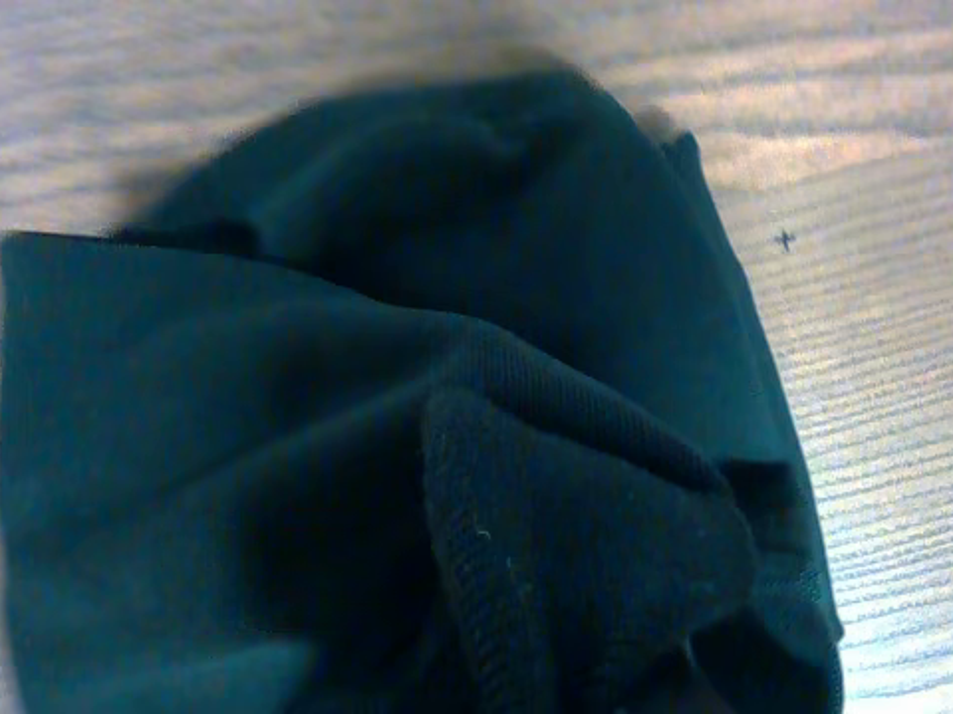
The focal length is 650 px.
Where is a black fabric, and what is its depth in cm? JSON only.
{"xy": [380, 300], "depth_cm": 18.3}
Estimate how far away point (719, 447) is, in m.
0.182
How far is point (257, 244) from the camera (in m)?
0.183
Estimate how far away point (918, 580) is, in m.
0.196
